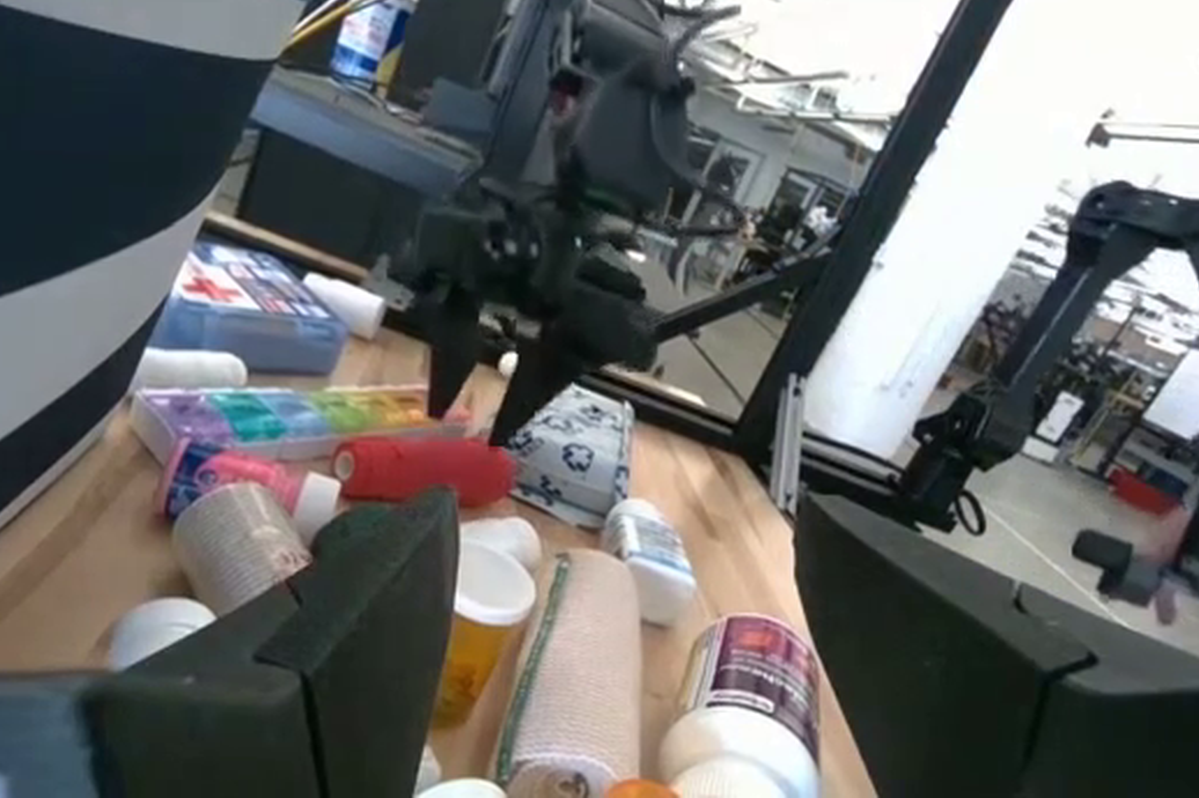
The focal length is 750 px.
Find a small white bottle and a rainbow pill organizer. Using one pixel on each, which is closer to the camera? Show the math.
Small white bottle: pixel (637, 540), depth ≈ 50.3 cm
Rainbow pill organizer: pixel (283, 424), depth ≈ 42.3 cm
Depths: 42.3 < 50.3
Answer: rainbow pill organizer
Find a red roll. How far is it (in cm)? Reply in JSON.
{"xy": [385, 470], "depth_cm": 41.9}
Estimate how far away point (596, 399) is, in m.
0.73
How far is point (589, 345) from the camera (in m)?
0.42
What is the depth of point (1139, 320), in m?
4.09
